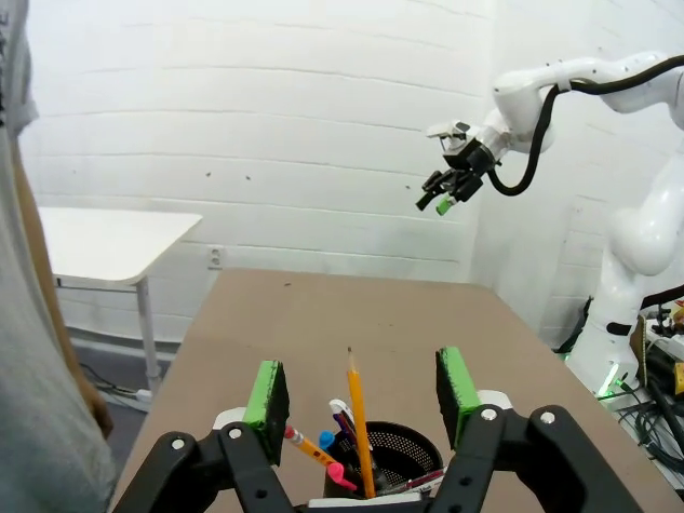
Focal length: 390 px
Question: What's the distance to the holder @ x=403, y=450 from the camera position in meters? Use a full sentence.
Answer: Looking through the camera, the holder @ x=403, y=450 is about 0.27 meters away.

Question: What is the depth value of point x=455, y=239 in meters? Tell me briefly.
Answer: The photo places point x=455, y=239 at a depth of 1.77 meters.

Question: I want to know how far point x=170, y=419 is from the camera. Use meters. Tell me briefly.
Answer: In camera coordinates, point x=170, y=419 has a depth of 0.37 meters.

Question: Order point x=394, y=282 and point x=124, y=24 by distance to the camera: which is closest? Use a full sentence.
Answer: Of point x=124, y=24 and point x=394, y=282, the one nearer the lens is point x=394, y=282.

